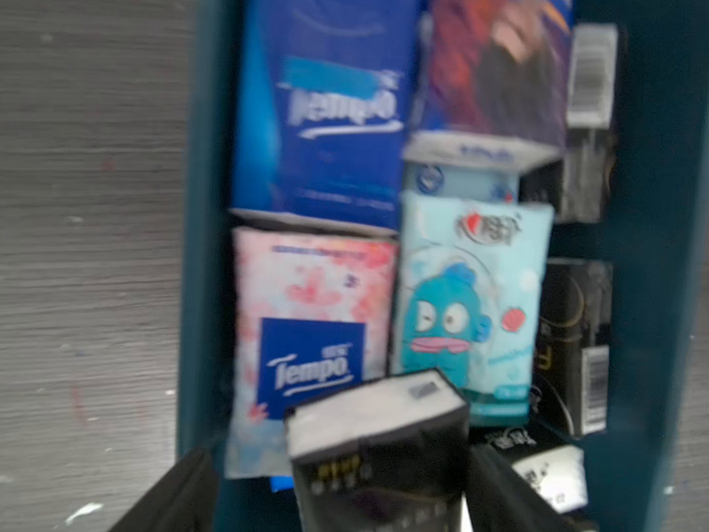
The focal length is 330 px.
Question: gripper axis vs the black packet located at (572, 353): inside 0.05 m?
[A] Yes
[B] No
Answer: [B] No

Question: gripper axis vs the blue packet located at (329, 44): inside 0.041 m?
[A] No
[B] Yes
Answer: [A] No

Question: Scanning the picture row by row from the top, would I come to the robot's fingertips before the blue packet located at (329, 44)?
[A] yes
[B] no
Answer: [B] no

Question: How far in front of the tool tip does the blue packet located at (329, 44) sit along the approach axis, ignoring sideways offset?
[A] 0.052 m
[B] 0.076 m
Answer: [A] 0.052 m

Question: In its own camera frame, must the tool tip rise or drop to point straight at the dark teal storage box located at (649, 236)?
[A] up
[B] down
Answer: [A] up

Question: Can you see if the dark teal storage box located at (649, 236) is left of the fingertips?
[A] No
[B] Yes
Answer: [A] No

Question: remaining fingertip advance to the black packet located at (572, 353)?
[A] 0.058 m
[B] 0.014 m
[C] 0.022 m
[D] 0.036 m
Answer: [D] 0.036 m

